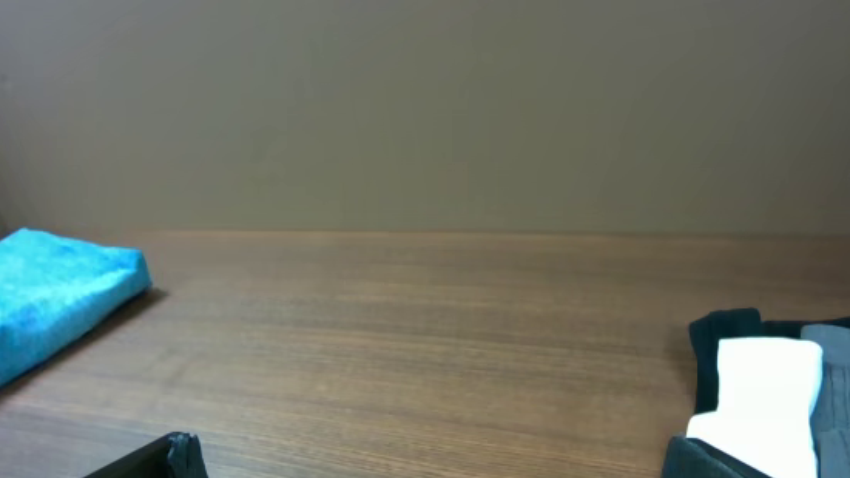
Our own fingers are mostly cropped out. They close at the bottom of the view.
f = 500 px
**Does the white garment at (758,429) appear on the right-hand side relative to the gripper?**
Yes.

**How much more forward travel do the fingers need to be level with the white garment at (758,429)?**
Around 0.150 m to go.

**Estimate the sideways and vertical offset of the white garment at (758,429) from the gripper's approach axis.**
The gripper should go 0.184 m right and 0.126 m down.

